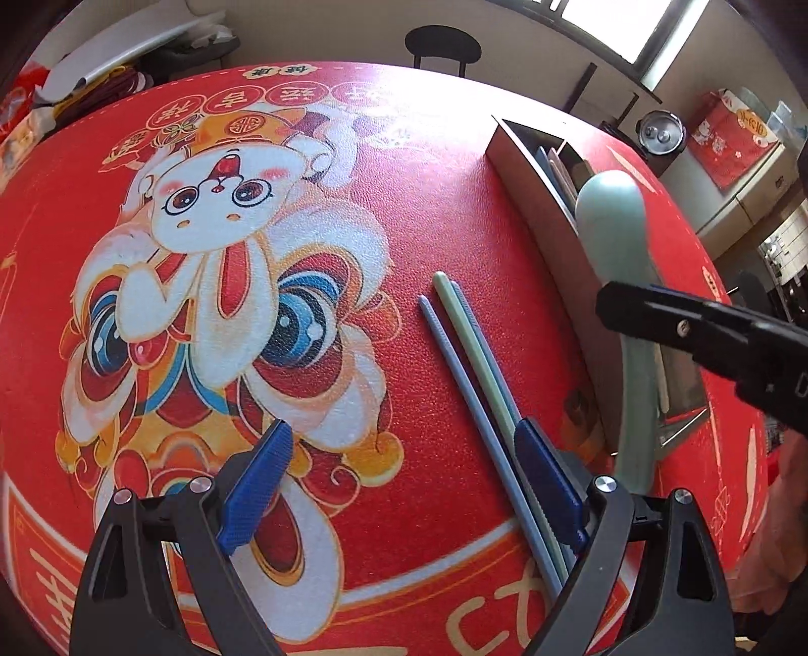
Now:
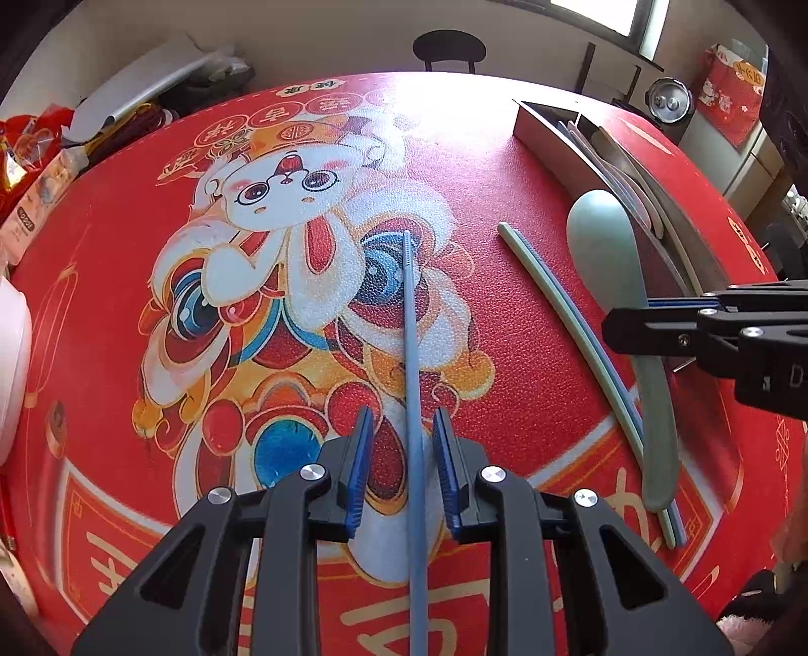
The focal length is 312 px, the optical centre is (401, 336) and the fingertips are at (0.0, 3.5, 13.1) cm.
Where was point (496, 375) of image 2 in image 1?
[404, 462]
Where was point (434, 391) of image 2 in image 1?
[334, 474]
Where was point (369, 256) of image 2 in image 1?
[283, 302]
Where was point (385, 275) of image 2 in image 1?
[297, 329]
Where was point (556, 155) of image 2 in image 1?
[526, 187]
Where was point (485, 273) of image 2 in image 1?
[412, 335]
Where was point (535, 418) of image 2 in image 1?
[440, 509]
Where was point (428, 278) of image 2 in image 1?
[344, 337]
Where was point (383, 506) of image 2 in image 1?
[277, 576]
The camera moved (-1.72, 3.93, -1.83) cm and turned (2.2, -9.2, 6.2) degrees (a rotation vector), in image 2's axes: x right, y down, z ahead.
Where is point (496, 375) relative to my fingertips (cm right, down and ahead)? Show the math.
Same point in image 1: (404, 462)
Lens distortion: small
Corrected for the turn = (404, 462) rotated by (-2.2, 9.2, -6.2) degrees = (470, 475)
Disparity in y = 475 - 375 = 100 px
Pixels from centre = 475 - 336 = 139 px
Depth = (focal length * move down - pixels from centre * move ahead) / disparity = (312 * 3.93 - 139 * (-1.83)) / 100 = (1226.16 - (-254.37)) / 100 = 1480.53 / 100 = 14.8 cm
Right of the camera ~ 4.7 cm
Down from the camera ~ 2.0 cm
From the fingertips = (right, down, depth) - fingertips = (4.7, 2.0, 14.8) - (0.0, 3.5, 13.1) = (4.7, -1.5, 1.7) cm
Between the fingers? no
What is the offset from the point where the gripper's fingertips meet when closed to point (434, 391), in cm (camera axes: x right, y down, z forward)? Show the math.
Same point in image 1: (334, 474)
Lens distortion: too large to triangulate
Estimated depth ~ 13.7 cm
Right of the camera = (x - centre x) * depth / focal length = (434 - 401) * 13.7 / 312 = 1.4 cm
Down from the camera = (y - centre y) * depth / focal length = (391 - 336) * 13.7 / 312 = 2.4 cm
From the fingertips = (right, down, depth) - fingertips = (1.4, 2.4, 13.7) - (0.0, 3.5, 13.1) = (1.4, -1.1, 0.6) cm
Between the fingers? maybe
